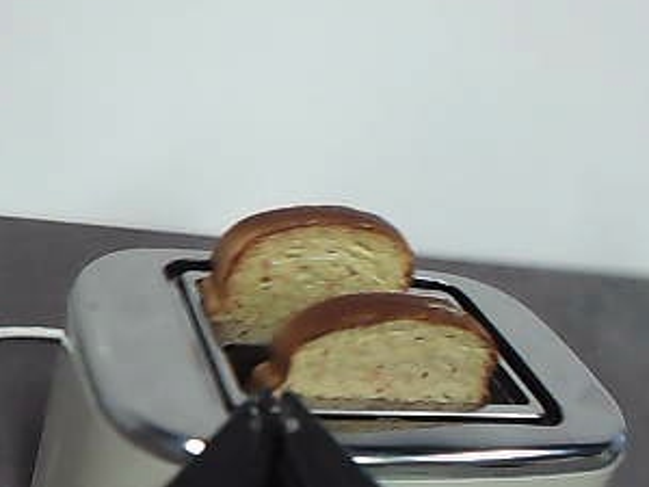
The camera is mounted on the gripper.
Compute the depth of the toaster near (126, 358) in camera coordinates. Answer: Approximately 392mm.
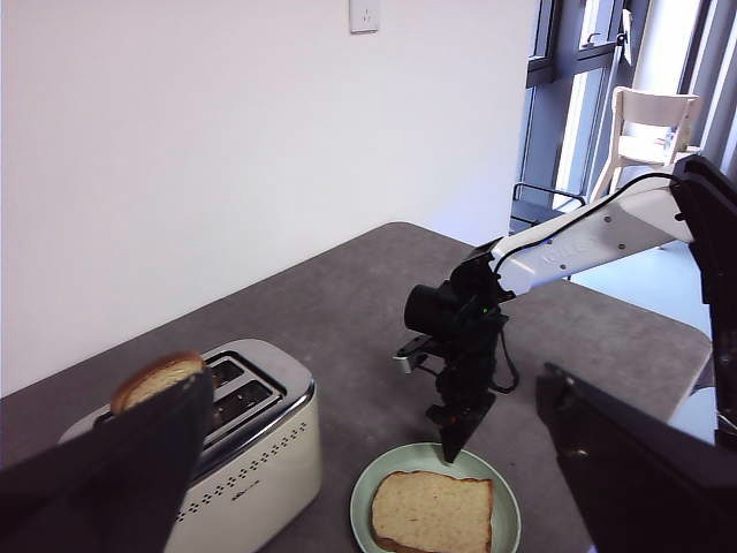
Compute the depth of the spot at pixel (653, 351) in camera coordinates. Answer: Approximately 895mm.
